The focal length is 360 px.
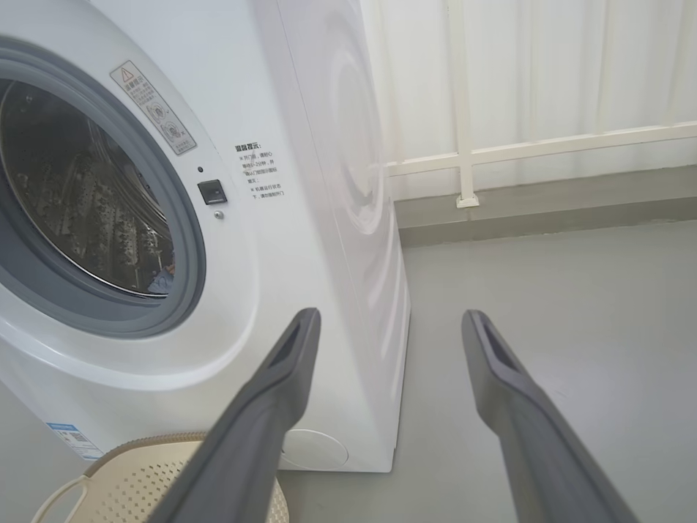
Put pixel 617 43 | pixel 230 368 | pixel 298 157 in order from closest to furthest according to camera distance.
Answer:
pixel 298 157 < pixel 230 368 < pixel 617 43

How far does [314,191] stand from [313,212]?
0.77 inches

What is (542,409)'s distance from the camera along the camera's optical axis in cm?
7.0

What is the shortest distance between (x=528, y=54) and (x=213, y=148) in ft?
3.54

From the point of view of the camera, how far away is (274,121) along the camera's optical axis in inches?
11.50

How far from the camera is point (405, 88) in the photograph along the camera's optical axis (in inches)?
45.10

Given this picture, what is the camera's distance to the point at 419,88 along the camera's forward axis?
1.14 m

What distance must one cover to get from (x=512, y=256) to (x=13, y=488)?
1.24 m

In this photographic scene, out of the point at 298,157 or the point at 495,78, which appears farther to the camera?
the point at 495,78

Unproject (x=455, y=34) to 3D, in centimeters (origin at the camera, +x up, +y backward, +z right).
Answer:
(61.1, -99.0, 28.6)

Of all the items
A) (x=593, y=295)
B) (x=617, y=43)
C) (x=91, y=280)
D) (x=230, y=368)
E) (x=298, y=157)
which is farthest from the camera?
(x=617, y=43)

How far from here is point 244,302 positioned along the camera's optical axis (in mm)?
407

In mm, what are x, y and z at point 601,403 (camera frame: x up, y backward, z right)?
(-231, -533, 410)

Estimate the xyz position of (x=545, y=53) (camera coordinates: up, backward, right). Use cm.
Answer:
(60.4, -103.1, 56.8)

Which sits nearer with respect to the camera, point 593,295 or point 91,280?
point 91,280

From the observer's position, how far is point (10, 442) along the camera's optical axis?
0.80m

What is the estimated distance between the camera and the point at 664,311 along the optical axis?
67.0 cm

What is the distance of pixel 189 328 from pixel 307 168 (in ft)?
0.87

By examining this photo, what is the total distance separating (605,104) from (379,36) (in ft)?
2.31

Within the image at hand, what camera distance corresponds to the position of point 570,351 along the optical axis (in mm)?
645

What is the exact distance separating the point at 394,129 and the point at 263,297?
3.212 feet

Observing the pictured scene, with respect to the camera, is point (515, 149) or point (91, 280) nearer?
point (91, 280)

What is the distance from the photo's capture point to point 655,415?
1.606 ft
